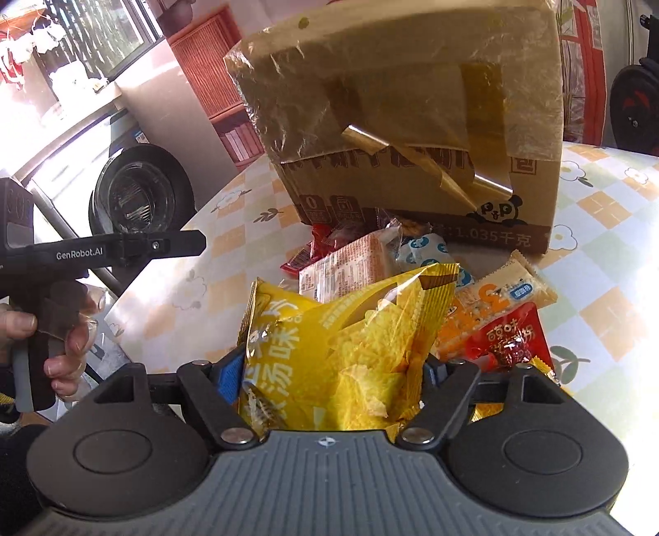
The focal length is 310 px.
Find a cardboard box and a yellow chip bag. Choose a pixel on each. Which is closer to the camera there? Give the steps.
Cardboard box: pixel (456, 81), depth ≈ 16.4 cm
Yellow chip bag: pixel (342, 363), depth ≈ 9.8 cm
Compare the depths: 9.8 < 16.4
Answer: yellow chip bag
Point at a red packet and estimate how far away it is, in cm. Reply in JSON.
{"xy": [511, 339], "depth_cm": 16.5}
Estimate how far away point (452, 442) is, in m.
0.052
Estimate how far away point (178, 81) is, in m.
0.949
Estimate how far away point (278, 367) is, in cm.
10.3
